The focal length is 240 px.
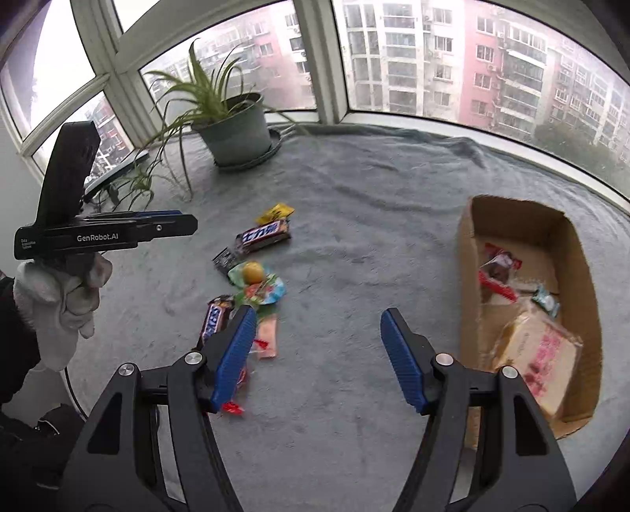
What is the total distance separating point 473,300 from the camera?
0.18 meters

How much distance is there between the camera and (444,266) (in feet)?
0.84

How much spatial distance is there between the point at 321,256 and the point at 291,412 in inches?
7.18

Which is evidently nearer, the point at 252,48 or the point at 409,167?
the point at 409,167

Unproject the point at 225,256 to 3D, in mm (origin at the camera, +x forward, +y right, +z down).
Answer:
(314, -123, 11)

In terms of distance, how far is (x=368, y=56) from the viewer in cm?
35.5

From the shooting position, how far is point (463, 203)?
0.30 metres

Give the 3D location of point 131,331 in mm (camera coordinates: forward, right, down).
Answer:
(277, -283, 126)

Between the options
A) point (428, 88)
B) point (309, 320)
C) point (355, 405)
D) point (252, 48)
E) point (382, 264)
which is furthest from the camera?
point (252, 48)

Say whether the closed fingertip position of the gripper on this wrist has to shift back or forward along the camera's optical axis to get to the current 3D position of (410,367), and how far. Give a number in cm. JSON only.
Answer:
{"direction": "back", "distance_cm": 5.6}

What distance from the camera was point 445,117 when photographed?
1.289 ft

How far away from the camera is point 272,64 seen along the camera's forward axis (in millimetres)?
429

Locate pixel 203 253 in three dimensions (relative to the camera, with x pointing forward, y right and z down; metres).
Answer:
(0.337, -0.168, 0.007)

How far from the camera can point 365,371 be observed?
0.690ft

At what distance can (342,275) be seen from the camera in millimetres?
276

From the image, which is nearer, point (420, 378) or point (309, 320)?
point (420, 378)

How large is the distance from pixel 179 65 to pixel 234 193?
0.51 metres

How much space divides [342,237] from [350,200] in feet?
0.22

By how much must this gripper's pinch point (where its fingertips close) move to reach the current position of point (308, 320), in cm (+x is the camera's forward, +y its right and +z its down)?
(12.3, -0.9, 4.0)

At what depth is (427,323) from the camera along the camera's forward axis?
225 millimetres

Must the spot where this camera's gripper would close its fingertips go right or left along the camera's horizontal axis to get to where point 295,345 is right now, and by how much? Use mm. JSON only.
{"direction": "left", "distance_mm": 22}

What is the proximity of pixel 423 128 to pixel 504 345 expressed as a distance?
0.42 metres

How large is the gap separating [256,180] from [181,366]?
38.9cm

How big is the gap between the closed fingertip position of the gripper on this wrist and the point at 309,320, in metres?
0.13

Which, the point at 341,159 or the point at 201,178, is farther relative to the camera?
the point at 201,178

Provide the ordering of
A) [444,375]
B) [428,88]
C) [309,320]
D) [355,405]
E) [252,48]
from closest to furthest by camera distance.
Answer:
[444,375], [355,405], [309,320], [428,88], [252,48]

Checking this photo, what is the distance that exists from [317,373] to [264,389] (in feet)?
0.19
